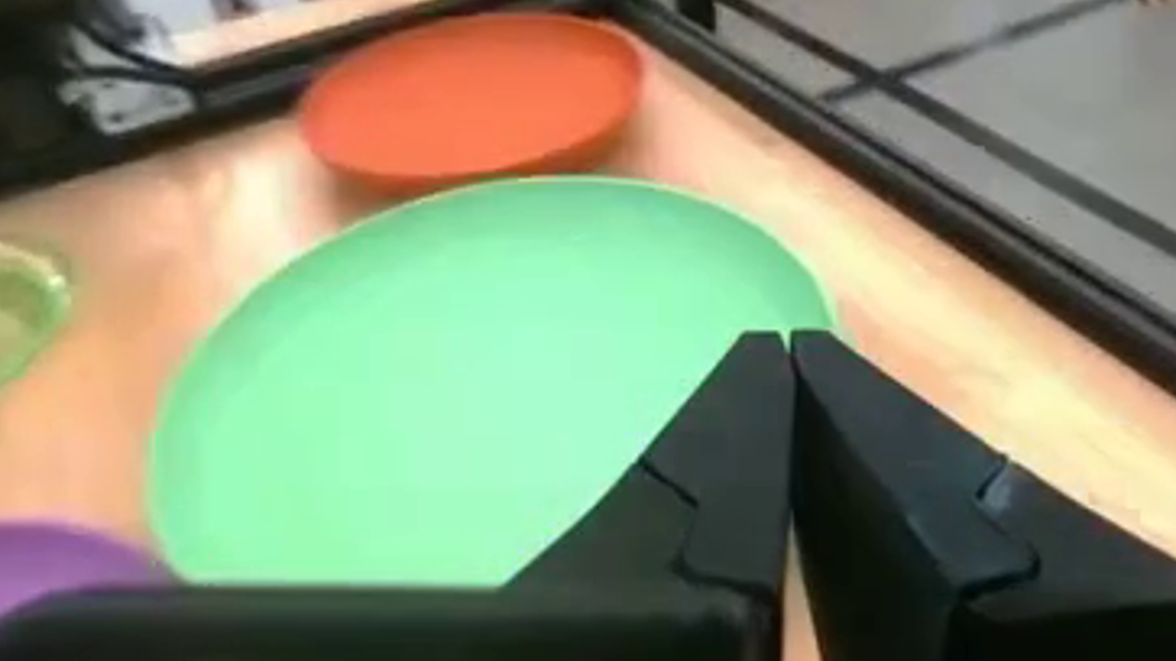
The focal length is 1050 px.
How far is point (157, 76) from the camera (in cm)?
62.0
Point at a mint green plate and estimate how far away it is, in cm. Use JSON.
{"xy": [438, 380], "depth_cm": 42.8}
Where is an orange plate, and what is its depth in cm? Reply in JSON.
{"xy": [484, 98], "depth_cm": 62.3}
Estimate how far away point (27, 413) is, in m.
0.429
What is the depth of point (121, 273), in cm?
50.9
